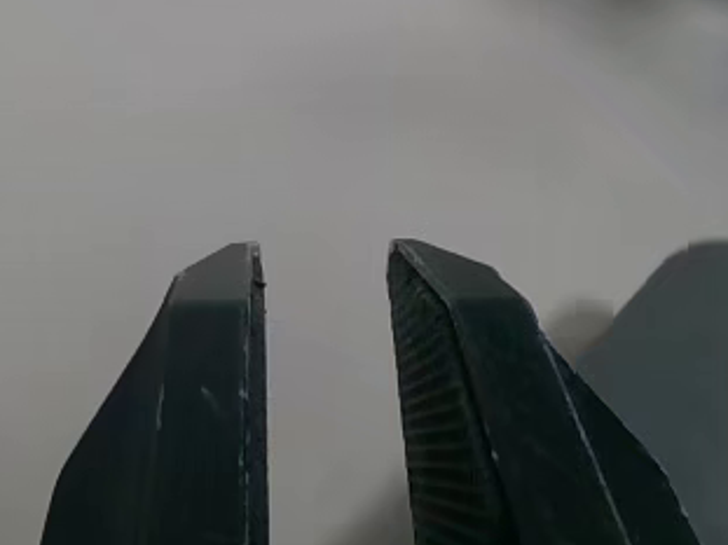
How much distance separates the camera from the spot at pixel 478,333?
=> Approx. 76 mm.
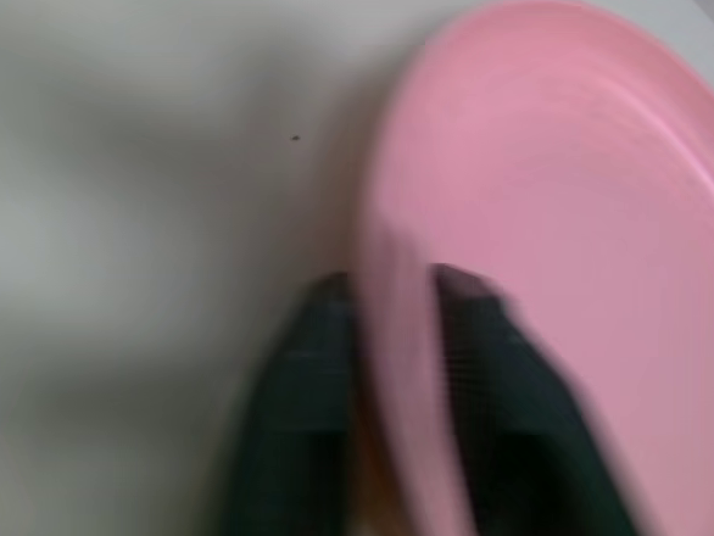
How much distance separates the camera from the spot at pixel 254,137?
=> Approx. 113 mm.
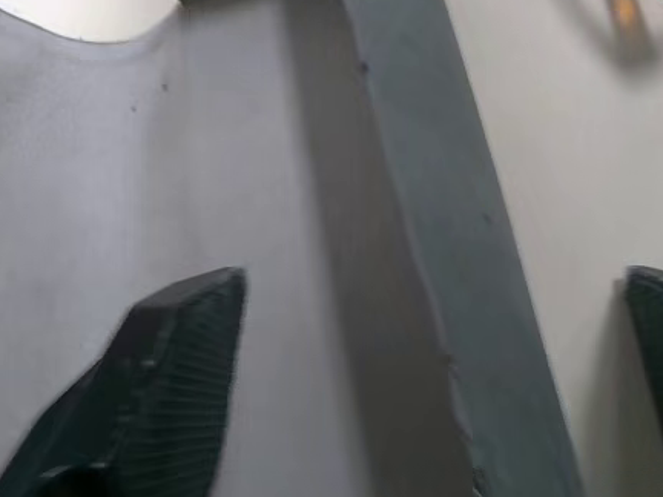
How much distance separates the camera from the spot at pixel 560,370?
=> Approx. 95 mm.
